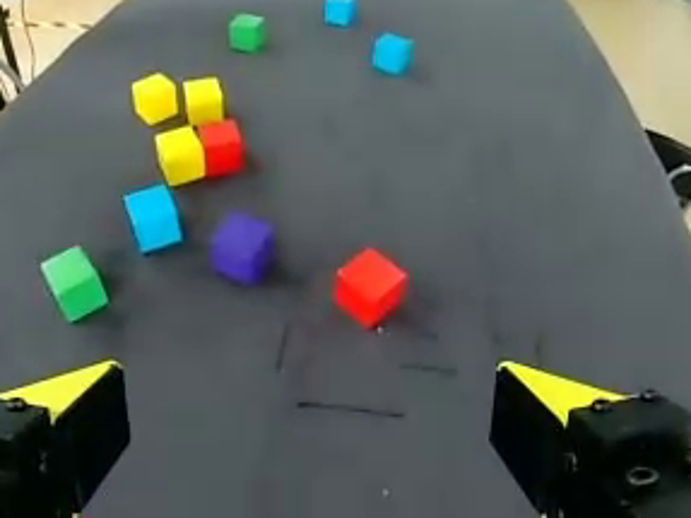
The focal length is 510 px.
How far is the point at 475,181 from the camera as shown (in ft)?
1.315

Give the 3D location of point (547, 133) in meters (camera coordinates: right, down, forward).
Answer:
(0.197, -0.117, 0.455)

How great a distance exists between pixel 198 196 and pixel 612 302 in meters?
0.313

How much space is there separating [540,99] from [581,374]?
32.2 cm

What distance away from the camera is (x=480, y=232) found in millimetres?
365

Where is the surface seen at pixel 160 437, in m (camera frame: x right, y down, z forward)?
(-0.097, 0.098, 0.249)

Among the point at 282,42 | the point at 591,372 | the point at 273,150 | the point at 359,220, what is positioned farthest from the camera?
the point at 282,42

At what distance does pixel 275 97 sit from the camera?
1.502ft

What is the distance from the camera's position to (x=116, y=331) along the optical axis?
28.7 cm

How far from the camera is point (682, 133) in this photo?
1933 mm

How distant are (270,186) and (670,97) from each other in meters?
2.585

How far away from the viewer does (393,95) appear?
0.474 meters

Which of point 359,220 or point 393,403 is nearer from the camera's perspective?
point 393,403

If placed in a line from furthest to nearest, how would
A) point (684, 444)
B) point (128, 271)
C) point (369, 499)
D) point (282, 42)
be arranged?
point (282, 42) > point (128, 271) > point (369, 499) > point (684, 444)

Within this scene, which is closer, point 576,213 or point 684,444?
point 684,444

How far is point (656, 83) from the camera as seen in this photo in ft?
7.278

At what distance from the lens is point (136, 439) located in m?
0.246

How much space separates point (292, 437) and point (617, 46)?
9.823ft

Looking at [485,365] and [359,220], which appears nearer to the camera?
[485,365]

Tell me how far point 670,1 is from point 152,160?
15.117 feet

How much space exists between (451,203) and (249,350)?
0.621 ft

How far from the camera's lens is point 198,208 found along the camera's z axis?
359 mm

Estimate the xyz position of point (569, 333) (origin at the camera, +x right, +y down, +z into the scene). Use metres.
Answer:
(0.146, 0.052, 0.311)
